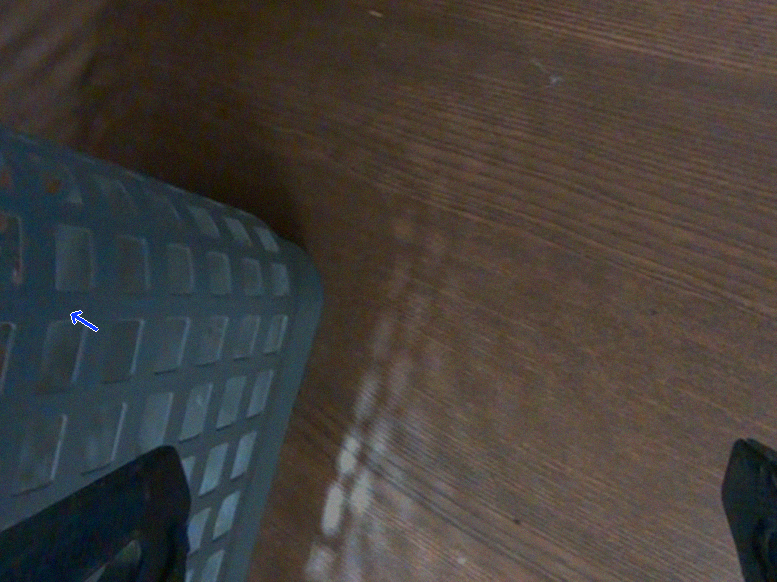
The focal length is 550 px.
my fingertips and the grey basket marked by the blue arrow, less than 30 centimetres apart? yes
